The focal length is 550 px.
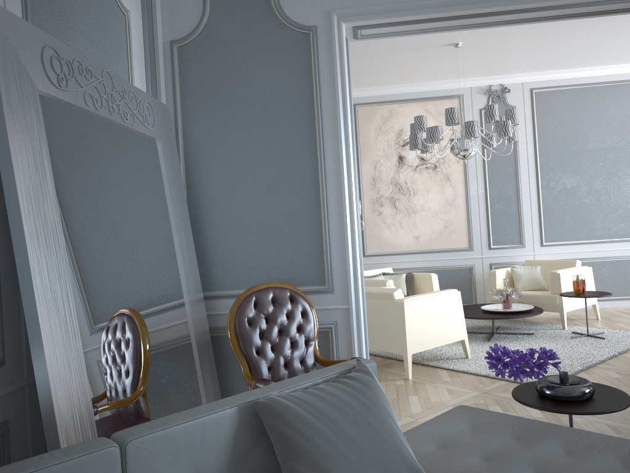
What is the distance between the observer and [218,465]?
124 centimetres

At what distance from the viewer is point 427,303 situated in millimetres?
4036

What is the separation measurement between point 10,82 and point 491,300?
511 centimetres

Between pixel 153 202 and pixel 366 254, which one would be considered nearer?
pixel 153 202

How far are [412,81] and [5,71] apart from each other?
5315mm

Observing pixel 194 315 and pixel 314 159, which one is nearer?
pixel 194 315

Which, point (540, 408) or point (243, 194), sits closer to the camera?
point (540, 408)

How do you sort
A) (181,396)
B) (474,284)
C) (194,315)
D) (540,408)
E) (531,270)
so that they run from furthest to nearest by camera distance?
(474,284) → (531,270) → (194,315) → (181,396) → (540,408)

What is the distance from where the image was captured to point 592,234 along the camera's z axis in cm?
626

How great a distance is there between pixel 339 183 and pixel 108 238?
4.27 feet

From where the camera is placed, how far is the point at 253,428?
1.32 metres

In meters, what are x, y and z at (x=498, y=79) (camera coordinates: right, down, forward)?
(2.14, -1.71, 6.36)

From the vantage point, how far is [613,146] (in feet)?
20.5

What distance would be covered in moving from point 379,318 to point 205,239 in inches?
64.3

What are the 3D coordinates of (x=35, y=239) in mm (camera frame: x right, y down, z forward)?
(-800, 37, 1565)

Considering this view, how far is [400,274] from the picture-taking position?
594 cm

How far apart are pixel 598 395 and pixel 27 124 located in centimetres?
217

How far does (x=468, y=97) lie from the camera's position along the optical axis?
21.0ft

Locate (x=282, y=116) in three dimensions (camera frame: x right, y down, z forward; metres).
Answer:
(-0.18, -0.60, 2.96)

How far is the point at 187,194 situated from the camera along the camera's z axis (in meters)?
3.02

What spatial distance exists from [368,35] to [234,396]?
241 cm

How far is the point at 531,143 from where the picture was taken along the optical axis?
20.8 ft

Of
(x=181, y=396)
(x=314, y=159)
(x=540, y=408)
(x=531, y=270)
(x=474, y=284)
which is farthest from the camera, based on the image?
(x=474, y=284)
